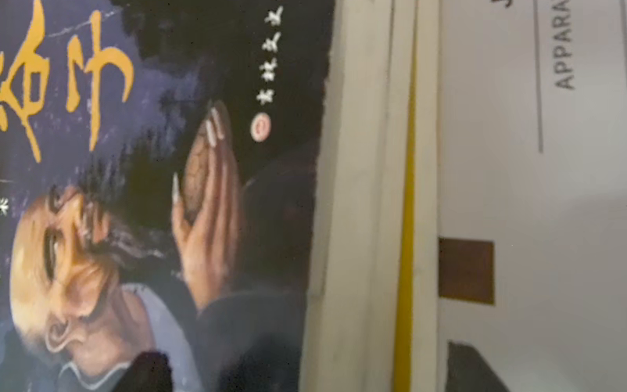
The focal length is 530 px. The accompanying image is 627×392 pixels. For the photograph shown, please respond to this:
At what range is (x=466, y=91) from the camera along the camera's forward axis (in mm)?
128

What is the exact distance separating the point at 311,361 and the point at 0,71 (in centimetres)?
14.8

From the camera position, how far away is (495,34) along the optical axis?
4.91 inches

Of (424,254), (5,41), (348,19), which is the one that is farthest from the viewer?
(5,41)

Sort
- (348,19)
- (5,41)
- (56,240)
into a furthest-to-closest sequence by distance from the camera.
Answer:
(5,41) → (56,240) → (348,19)

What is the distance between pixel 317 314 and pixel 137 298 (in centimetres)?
5.1

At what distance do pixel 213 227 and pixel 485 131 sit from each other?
65 mm

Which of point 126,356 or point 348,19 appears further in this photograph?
point 126,356

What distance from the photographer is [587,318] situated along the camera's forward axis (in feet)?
0.356

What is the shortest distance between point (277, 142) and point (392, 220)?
0.099 feet

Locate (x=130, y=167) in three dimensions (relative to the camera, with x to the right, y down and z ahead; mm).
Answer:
(-45, -7, 131)

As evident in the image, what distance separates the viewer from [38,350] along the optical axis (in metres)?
0.153

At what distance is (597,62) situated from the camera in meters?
0.110

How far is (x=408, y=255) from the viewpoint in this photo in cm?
11.9

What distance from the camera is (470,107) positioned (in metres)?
0.127

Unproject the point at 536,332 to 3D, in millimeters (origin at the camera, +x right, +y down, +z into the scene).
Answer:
(44, 24, 114)

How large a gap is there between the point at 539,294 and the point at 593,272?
11 mm

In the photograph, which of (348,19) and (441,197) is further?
(441,197)

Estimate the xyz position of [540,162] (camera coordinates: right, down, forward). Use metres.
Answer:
(0.049, -0.008, 0.116)

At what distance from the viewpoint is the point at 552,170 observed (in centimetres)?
11.4

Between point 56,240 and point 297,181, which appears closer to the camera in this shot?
point 297,181

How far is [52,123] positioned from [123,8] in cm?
4.2

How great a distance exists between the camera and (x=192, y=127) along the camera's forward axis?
4.62 inches
